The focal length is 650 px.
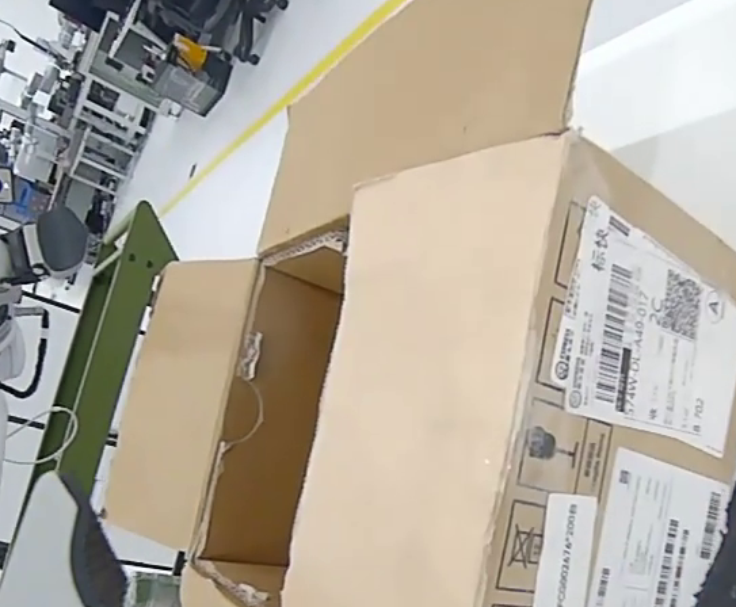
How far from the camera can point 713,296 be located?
286mm

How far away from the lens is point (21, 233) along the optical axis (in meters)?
0.603

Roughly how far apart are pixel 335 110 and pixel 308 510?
0.854 ft

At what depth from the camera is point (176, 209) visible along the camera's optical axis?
15.192 ft

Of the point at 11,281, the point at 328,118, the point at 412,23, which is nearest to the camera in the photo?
the point at 412,23

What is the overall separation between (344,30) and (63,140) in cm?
349.7

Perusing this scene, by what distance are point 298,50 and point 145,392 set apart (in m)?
3.190

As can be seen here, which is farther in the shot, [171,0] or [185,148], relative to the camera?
[185,148]

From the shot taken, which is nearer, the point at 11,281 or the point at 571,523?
the point at 571,523

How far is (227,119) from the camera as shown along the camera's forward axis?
13.964ft

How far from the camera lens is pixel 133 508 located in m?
0.514

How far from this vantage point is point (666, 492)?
0.848 feet

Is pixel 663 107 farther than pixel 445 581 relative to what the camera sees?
Yes

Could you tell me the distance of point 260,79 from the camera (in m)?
3.856

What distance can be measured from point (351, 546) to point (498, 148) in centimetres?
17.6

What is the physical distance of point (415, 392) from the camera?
0.863 ft

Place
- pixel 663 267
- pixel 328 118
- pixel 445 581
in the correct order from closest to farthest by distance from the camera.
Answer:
1. pixel 445 581
2. pixel 663 267
3. pixel 328 118

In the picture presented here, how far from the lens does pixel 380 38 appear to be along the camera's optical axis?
1.337 ft

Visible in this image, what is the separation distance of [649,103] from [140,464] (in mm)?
463

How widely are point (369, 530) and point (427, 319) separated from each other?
3.59 inches

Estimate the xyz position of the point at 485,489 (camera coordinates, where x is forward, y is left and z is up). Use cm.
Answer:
(22.0, -3.9, -6.4)

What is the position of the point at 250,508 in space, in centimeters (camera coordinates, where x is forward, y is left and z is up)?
(47.5, 9.3, -15.1)

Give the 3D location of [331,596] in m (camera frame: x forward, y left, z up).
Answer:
(0.266, 0.019, -0.125)
